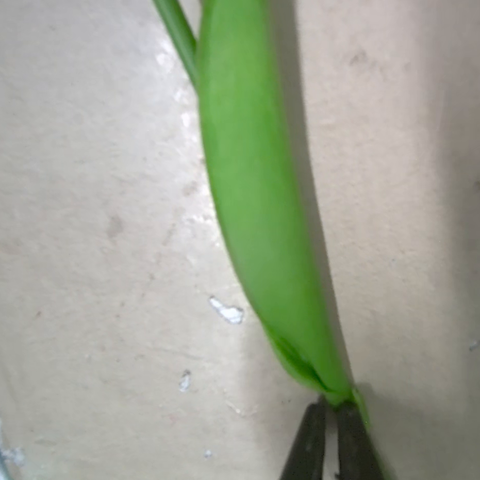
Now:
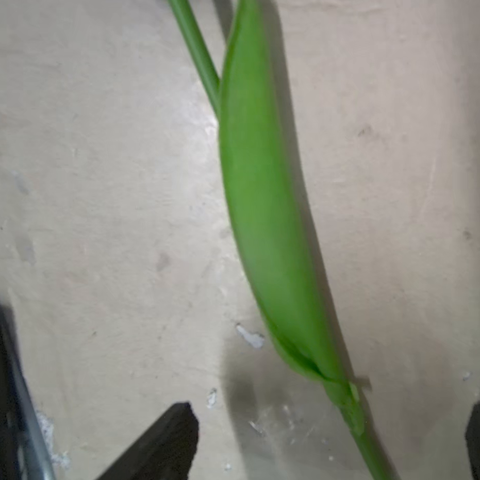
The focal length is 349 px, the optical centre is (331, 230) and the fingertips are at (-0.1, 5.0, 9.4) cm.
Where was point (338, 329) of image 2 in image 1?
[335, 309]
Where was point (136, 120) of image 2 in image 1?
[63, 42]
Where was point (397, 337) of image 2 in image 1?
[396, 306]
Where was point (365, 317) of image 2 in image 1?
[360, 284]
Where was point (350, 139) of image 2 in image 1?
[340, 68]
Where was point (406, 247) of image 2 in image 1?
[407, 201]
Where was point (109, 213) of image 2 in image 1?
[42, 168]
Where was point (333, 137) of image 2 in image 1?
[319, 66]
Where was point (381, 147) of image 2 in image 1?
[378, 78]
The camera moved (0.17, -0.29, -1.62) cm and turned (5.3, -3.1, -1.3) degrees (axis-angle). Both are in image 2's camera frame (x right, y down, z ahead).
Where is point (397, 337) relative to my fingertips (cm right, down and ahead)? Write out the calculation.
Match in image 1: (396, 306)
Lens distortion: small
With the camera's turn undone = (396, 306) rotated by (-5.3, 3.1, 1.3) degrees = (415, 343)
Disparity in x = 415 - 397 = 18 px
Pixels from centre = 415 - 331 = 84 px
Depth = (focal length × move right - pixels from centre × move ahead) / disparity = (349 × 0.17 - 84 × (-1.62)) / 18 = (59.33 - (-136.08)) / 18 = 195.41 / 18 = 10.9 cm
Right of the camera ≈ 2.0 cm
Down from the camera ≈ 3.1 cm
Offset = (right, down, depth) - fingertips = (2.0, 3.1, 10.9) - (-0.1, 5.0, 9.4) = (2.1, -1.9, 1.5) cm
Between the fingers? no
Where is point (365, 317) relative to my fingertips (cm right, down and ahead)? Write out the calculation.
Match in image 1: (360, 284)
Lens distortion: small
With the camera's turn undone = (360, 284) rotated by (-5.3, 3.1, 1.3) degrees = (378, 319)
Disparity in x = 378 - 365 = 13 px
Pixels from centre = 378 - 331 = 47 px
Depth = (focal length × move right - pixels from centre × move ahead) / disparity = (349 × 0.17 - 47 × (-1.62)) / 13 = (59.33 - (-76.14)) / 13 = 135.47 / 13 = 10.4 cm
Right of the camera ≈ 1.0 cm
Down from the camera ≈ 2.4 cm
Offset = (right, down, depth) - fingertips = (1.0, 2.4, 10.4) - (-0.1, 5.0, 9.4) = (1.1, -2.6, 1.0) cm
Between the fingers? no
